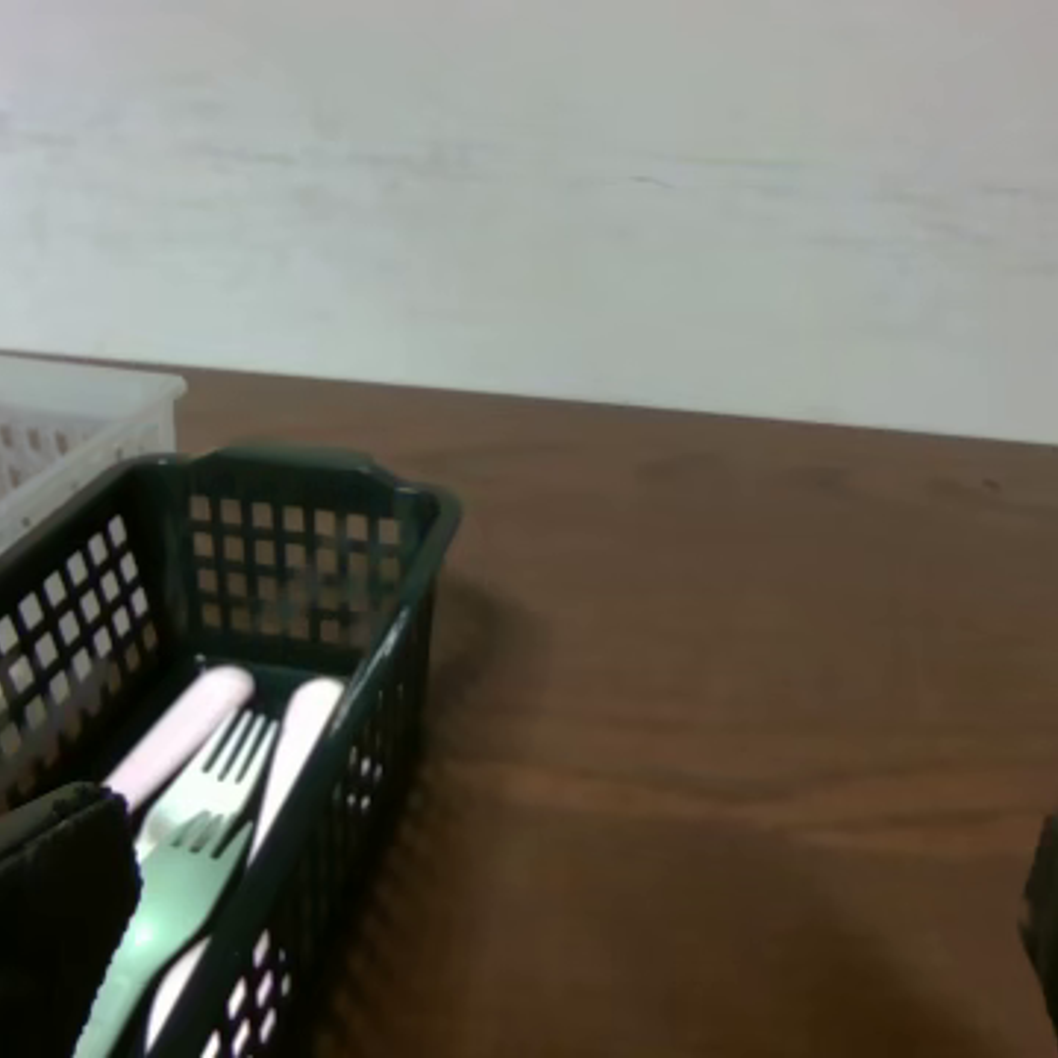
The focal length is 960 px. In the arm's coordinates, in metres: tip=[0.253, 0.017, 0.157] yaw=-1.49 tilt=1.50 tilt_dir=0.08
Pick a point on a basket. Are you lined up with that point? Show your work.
Basket: at (245, 556)
Going straight down, the gripper lands: below the picture
Gap right in the picture ≈ -0.123 m
Gap up in the picture ≈ 0.238 m
Picture right, in the arm's axes = (cos(yaw), sin(yaw)) = (cos(-1.49), sin(-1.49)) = (0.081, -0.997)
Picture up, in the arm's axes = (-sin(yaw), cos(yaw)) = (0.997, 0.081)
Move = gap right × picture right + gap up × picture up = -0.123 × (0.081, -0.997) + 0.238 × (0.997, 0.081) = (0.227, 0.142) m
New position = tip + move = (0.253, 0.017) + (0.227, 0.142) = (0.480, 0.159) m
Distance to move = √(0.227² + 0.142²) = 0.268 m
Lined up (within 0.02 m)? 0.268 ≥ 0.02, so no
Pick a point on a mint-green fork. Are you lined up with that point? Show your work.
Mint-green fork: at (186, 868)
Going straight down, the gripper lands: below the picture
Gap right in the picture ≈ -0.115 m
Gap up in the picture ≈ 0.129 m
Picture right, in the arm's axes = (cos(yaw), sin(yaw)) = (cos(-1.49), sin(-1.49)) = (0.081, -0.997)
Picture up, in the arm's axes = (-sin(yaw), cos(yaw)) = (0.997, 0.081)
Move = gap right × picture right + gap up × picture up = -0.115 × (0.081, -0.997) + 0.129 × (0.997, 0.081) = (0.119, 0.125) m
New position = tip + move = (0.253, 0.017) + (0.119, 0.125) = (0.372, 0.142) m
Distance to move = √(0.119² + 0.125²) = 0.173 m
Lined up (within 0.02 m)? 0.173 ≥ 0.02, so no
